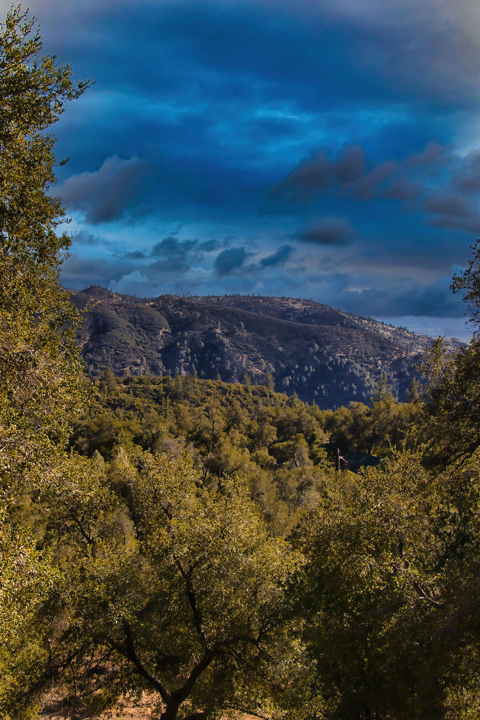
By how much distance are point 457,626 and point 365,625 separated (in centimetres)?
294

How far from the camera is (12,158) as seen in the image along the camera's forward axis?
13.2 m

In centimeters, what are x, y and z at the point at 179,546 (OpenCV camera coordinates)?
(-227, 700, 1681)

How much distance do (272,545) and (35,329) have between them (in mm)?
13259

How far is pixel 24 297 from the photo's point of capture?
12.8 meters

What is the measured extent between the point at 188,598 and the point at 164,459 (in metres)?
7.21

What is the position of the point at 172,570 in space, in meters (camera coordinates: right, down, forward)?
(-2.60, 8.19, 17.36)

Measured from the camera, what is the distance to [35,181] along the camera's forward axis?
1386 centimetres

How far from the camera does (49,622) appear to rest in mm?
16775

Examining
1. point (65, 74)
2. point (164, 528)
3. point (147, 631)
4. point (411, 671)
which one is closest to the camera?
point (411, 671)

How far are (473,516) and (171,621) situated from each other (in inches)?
480

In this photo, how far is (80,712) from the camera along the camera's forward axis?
25.9 metres

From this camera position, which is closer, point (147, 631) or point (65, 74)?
point (65, 74)

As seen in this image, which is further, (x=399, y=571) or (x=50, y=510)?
(x=50, y=510)

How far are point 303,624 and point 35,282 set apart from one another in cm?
1431

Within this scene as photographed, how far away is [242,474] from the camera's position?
220 feet

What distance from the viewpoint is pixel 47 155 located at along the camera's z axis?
1435 centimetres

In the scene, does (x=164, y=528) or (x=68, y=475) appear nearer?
(x=68, y=475)

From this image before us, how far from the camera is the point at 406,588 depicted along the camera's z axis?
11952mm

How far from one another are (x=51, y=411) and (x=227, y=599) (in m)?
8.89

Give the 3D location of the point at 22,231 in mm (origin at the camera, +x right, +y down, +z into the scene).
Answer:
(-6473, -3787, 13786)

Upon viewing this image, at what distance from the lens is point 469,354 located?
1810 centimetres

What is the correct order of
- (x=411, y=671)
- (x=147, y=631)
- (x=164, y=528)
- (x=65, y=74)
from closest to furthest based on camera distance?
1. (x=411, y=671)
2. (x=65, y=74)
3. (x=147, y=631)
4. (x=164, y=528)
